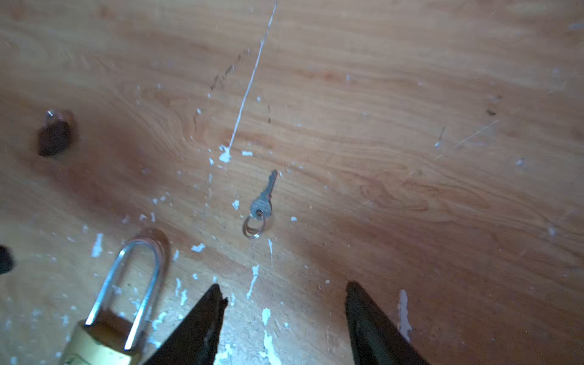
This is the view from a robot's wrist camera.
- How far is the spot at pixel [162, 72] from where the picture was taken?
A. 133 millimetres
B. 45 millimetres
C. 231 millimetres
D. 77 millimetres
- C
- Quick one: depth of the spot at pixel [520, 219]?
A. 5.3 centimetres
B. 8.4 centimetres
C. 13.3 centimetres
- C
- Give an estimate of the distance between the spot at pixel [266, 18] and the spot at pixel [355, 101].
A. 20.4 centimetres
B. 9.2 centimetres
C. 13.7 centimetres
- C
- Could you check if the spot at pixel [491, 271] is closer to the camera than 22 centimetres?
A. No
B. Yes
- B
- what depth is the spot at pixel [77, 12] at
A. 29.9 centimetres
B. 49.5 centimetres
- A
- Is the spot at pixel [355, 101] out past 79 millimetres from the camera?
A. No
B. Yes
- B
